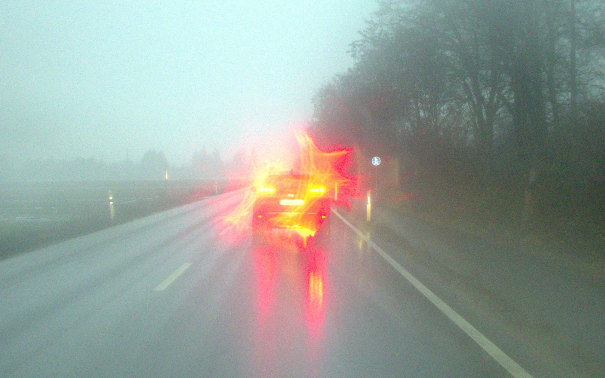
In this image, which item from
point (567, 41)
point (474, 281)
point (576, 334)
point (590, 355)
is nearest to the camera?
point (590, 355)

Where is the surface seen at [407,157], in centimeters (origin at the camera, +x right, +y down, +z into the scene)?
(756, -197, 7629)

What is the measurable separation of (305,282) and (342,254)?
97 centimetres

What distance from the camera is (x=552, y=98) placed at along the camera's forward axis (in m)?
46.9

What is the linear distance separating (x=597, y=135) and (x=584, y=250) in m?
2.54

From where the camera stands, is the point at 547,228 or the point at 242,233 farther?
the point at 547,228

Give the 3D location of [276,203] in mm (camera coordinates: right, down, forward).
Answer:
(-506, 380, 23074)

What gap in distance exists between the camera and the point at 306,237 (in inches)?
912

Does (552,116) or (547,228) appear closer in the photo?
(547,228)

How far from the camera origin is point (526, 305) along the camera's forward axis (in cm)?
1391

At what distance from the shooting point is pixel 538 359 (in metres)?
9.50

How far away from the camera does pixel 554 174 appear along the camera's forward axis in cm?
2760

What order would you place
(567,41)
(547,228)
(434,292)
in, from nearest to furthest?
(434,292) < (547,228) < (567,41)

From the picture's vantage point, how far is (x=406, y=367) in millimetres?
8413

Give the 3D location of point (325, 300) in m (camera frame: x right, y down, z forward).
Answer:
(0.54, 2.43, 22.93)

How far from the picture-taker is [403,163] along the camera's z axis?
76285 millimetres

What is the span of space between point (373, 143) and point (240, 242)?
54467 mm

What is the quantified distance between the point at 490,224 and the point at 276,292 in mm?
14101

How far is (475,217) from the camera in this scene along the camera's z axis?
38535 millimetres

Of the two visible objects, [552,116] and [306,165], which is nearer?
[306,165]

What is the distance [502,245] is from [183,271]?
13099 mm

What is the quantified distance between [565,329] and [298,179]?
11920 mm

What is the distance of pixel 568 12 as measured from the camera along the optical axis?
4291cm
